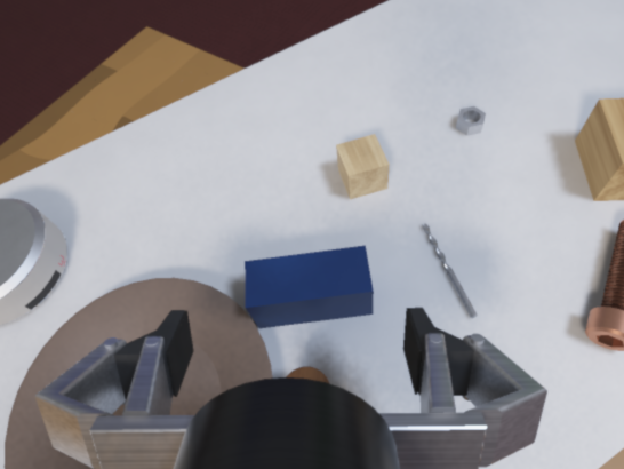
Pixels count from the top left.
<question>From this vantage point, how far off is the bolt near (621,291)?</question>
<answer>The bolt near (621,291) sits about 25.8 centimeters away.</answer>
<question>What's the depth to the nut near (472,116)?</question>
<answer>35.0 centimeters, roughly.</answer>
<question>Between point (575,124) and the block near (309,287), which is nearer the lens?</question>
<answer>The block near (309,287) is in front.</answer>
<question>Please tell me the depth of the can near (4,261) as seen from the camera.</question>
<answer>Roughly 29.3 centimeters from the viewpoint.</answer>
